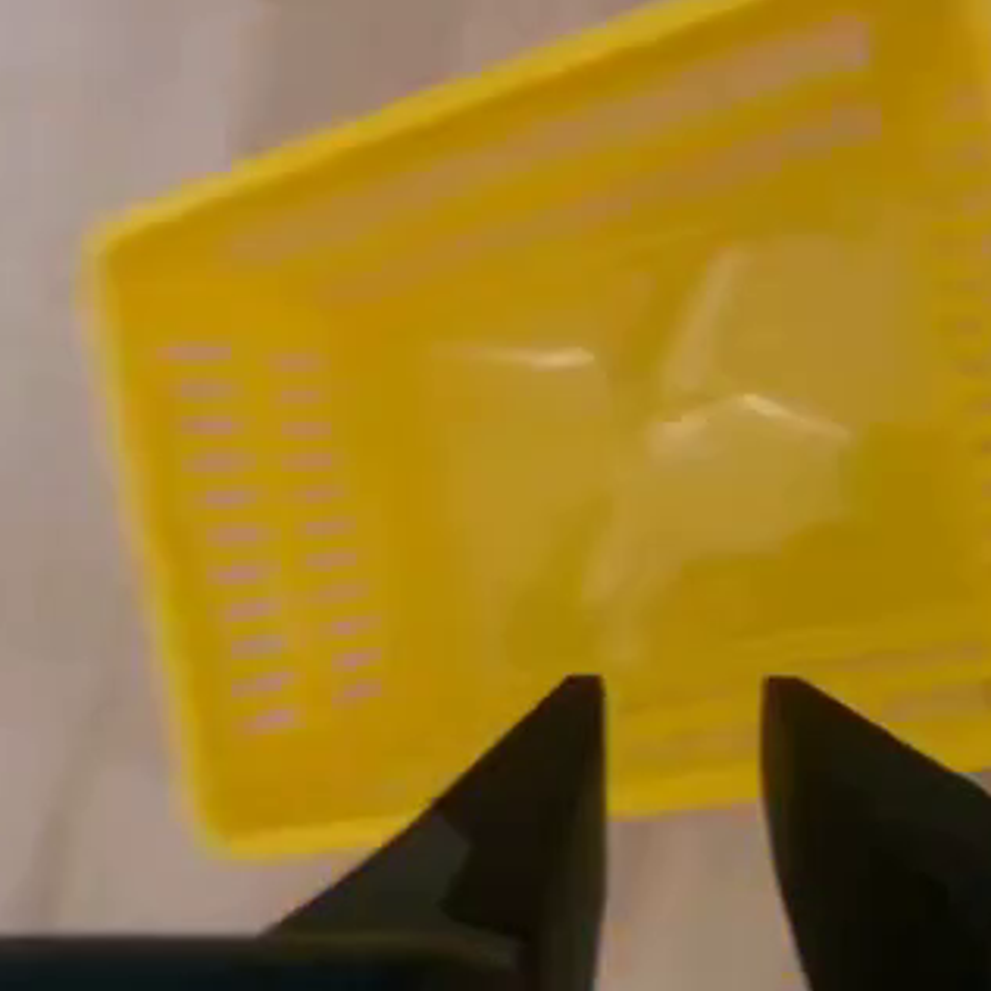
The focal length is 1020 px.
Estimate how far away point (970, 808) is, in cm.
7.1
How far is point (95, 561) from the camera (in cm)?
24.2
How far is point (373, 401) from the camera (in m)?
0.218
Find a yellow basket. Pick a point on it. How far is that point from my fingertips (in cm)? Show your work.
Where the fingertips would meet: pixel (683, 720), depth ≈ 11.0 cm
Yellow basket: pixel (598, 379), depth ≈ 20.7 cm
Forward = object depth − fingertip depth = 20.7 − 11.0 = 9.7 cm
Right of the fingertips ≈ -0.8 cm
Down from the fingertips ≈ -5.2 cm
Straight-line distance = √(forward² + right² + down²) = √(9.7² + (-0.8)² + (-5.2)²) = 11.0 cm
